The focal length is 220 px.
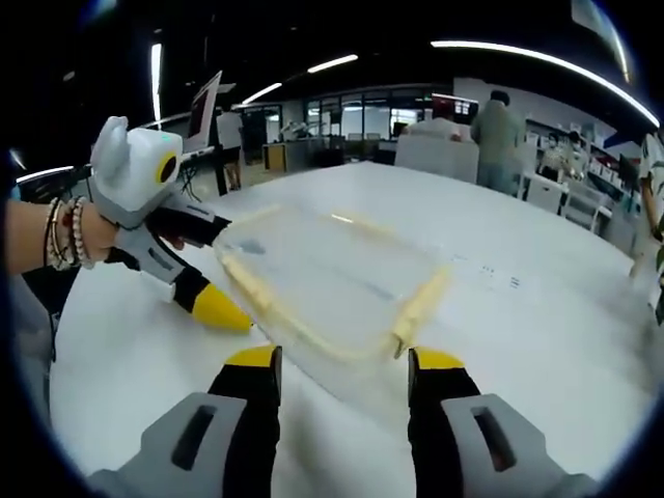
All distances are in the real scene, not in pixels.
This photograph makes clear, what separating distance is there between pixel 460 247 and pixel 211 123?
682 millimetres

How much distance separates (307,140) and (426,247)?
16.351 ft

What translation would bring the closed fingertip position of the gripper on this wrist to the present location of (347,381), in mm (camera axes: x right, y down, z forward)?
(-7, 34, 7)

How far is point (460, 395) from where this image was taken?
0.201ft

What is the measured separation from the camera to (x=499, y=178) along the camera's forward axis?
5.016 ft

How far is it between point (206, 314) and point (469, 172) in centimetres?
117.8

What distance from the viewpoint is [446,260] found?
0.259m

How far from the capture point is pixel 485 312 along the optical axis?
17.8 centimetres

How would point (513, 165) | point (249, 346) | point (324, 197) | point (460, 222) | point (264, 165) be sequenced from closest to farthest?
point (249, 346) < point (460, 222) < point (324, 197) < point (513, 165) < point (264, 165)

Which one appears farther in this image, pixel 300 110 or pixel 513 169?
pixel 300 110

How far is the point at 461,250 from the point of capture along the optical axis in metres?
0.280

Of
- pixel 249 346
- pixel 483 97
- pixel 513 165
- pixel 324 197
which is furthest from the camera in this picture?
pixel 483 97

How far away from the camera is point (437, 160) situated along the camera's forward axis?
100.2 cm

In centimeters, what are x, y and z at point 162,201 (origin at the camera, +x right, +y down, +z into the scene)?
(-17.1, -4.9, 15.4)

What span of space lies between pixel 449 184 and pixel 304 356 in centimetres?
70.0

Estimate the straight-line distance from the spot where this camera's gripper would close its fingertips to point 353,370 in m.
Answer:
0.033

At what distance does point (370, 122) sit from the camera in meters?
4.787

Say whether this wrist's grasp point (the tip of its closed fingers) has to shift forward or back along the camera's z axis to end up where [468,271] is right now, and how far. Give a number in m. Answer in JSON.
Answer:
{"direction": "forward", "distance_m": 0.110}

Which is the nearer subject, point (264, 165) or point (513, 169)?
point (513, 169)

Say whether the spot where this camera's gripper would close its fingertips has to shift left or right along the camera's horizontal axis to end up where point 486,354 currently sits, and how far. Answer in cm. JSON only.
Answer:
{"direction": "right", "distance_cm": 10.8}

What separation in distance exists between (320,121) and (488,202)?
5544 mm

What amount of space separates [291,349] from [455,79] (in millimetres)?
5803

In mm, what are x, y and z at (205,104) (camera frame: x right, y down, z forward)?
(-426, -467, 475)

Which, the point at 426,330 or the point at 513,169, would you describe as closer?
the point at 426,330

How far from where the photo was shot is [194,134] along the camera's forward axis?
55.3 cm

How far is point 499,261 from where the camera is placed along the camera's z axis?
251 millimetres

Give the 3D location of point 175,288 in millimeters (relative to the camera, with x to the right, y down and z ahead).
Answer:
(-122, 27, 127)
